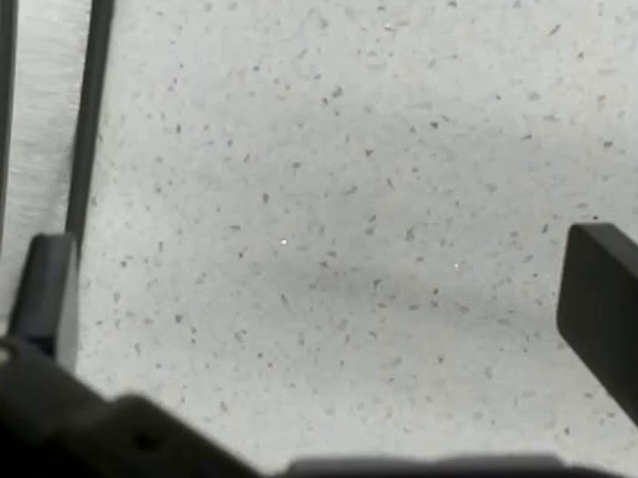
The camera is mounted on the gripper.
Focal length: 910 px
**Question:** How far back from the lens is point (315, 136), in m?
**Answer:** It's roughly 0.285 m from the lens.

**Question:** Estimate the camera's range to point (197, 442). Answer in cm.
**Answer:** It's roughly 9.4 cm from the lens.

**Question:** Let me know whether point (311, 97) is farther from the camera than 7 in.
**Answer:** Yes

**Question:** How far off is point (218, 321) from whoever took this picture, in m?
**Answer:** 0.307 m or so.

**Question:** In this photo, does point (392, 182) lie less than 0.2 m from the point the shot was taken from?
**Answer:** No

